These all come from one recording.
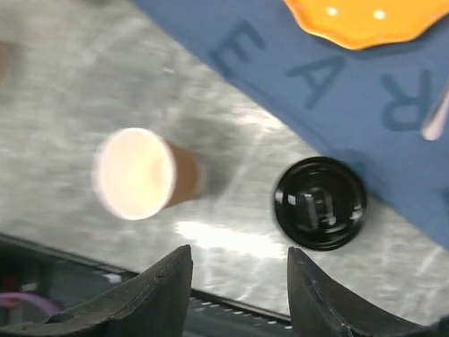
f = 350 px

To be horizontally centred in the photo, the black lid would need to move left.
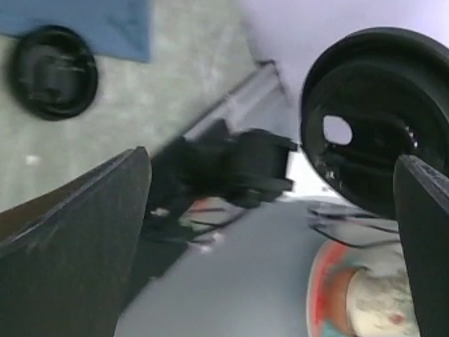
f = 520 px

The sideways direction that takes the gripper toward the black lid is left.
